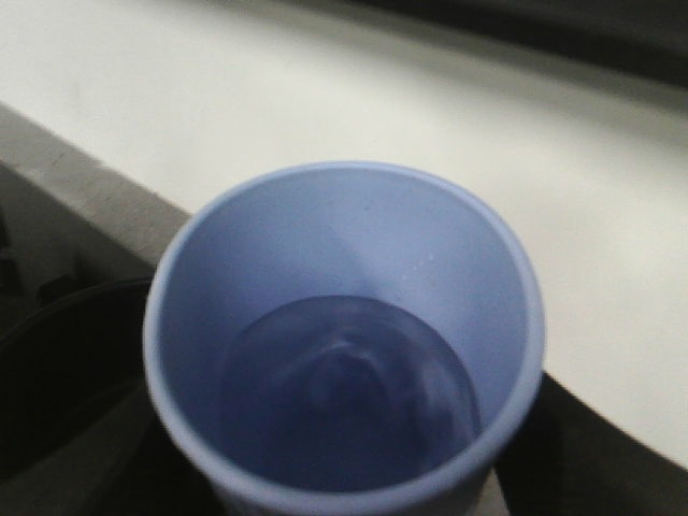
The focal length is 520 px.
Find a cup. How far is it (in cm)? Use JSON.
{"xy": [344, 247], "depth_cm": 13.8}
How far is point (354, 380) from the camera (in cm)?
13.8
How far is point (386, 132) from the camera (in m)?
0.451
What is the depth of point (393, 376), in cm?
13.8
